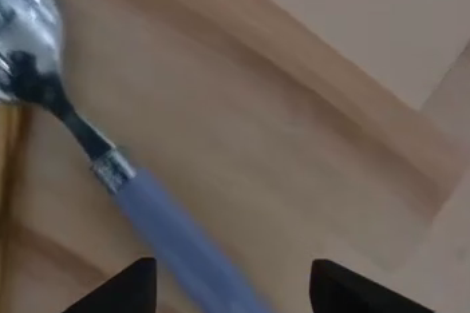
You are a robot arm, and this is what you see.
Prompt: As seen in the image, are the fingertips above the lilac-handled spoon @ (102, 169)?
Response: no

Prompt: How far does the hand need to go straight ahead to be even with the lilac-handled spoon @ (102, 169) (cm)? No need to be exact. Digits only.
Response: 2

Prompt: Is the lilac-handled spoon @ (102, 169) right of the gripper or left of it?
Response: left

